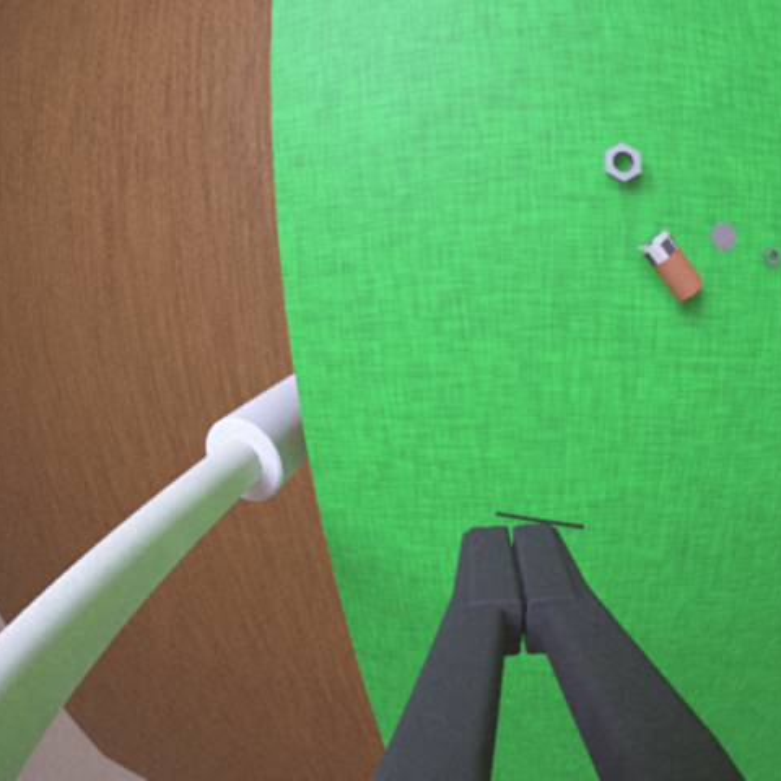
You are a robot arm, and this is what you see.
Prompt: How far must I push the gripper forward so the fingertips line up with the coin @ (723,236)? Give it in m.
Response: 0.232 metres.

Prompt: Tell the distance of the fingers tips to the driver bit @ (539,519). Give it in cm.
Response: 31.6 centimetres.

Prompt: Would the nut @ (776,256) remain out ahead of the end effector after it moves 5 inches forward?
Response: Yep.

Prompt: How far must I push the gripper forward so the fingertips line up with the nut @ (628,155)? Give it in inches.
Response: 9.1 inches.

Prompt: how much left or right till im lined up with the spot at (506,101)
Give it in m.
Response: 0.020 metres right.

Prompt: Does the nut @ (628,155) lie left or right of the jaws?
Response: Right.

